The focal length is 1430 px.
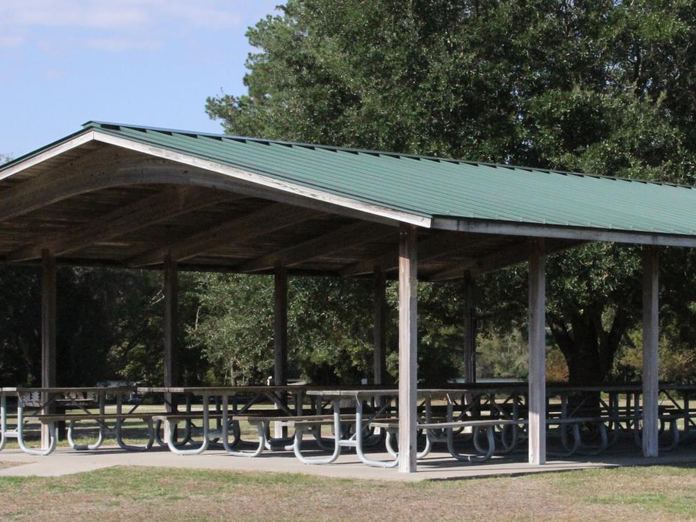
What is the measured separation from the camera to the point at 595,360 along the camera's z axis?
24.0m

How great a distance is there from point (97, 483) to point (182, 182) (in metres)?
2.97

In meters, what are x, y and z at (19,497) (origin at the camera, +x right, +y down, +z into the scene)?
(-2.68, 1.93, 11.97)

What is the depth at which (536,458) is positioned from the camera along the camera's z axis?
14.0 m

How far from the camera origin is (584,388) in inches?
619

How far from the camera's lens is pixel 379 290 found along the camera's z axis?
20.8m

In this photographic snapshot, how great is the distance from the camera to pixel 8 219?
54.0 ft

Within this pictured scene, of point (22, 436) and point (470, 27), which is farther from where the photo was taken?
point (470, 27)

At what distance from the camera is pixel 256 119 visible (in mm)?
29558

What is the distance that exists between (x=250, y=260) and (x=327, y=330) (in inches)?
292

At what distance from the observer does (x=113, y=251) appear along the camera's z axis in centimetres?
1948

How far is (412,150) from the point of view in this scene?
22790 millimetres

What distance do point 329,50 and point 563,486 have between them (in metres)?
14.3

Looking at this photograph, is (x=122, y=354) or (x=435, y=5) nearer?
(x=435, y=5)

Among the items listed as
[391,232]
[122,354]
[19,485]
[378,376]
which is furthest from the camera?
[122,354]

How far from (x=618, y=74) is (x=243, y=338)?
1078 centimetres

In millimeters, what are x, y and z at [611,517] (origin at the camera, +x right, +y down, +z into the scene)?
(1898, 1848, 10221)

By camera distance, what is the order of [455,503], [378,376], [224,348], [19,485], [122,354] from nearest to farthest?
[455,503] < [19,485] < [378,376] < [224,348] < [122,354]

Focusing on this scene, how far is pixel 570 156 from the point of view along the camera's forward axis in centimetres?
2220

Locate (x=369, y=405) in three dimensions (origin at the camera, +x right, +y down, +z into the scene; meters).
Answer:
(0.28, 1.90, 18.96)

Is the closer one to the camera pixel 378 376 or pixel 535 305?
pixel 535 305

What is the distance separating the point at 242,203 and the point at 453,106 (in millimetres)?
7426

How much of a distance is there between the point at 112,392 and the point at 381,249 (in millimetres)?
4232
